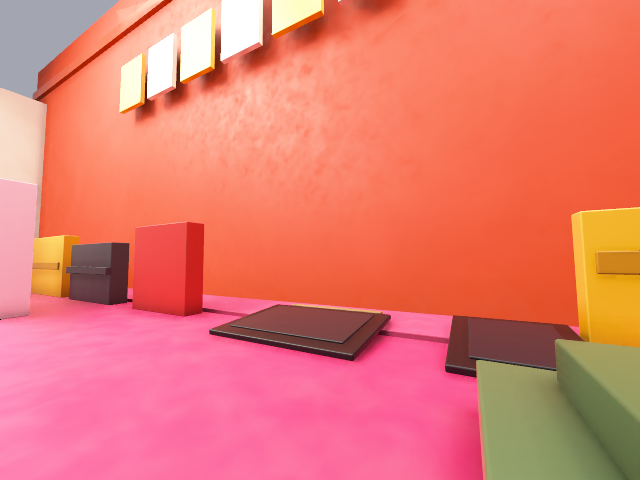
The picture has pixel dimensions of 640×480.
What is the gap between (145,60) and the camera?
1179mm

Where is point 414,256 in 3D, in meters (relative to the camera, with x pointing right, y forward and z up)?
(0.223, 0.637, -0.039)

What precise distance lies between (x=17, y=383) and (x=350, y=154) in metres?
0.703

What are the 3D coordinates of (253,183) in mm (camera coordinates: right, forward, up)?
(-221, 894, 187)

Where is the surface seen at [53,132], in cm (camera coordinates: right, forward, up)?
(-173.6, 175.5, 70.0)

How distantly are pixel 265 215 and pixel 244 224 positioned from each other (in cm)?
9.3

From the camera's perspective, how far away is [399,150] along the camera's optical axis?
668mm

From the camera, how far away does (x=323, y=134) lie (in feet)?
2.544

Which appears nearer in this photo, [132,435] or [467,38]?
[132,435]

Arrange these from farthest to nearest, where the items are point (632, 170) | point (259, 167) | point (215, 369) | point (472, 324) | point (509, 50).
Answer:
point (259, 167) → point (509, 50) → point (632, 170) → point (472, 324) → point (215, 369)

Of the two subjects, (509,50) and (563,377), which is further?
(509,50)

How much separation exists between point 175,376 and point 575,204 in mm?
690

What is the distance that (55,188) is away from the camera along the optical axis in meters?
1.688

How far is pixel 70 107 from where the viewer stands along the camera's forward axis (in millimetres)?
1647

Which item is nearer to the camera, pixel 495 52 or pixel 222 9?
pixel 495 52

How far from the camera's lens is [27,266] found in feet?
1.721

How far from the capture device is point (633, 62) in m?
0.478

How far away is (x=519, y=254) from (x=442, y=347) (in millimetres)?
350

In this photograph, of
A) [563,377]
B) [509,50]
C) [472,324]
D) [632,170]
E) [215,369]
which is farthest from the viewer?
[509,50]

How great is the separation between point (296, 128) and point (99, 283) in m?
0.669

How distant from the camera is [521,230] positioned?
54.1 centimetres

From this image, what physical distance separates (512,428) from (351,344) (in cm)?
20.0

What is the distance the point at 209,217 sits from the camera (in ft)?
3.243
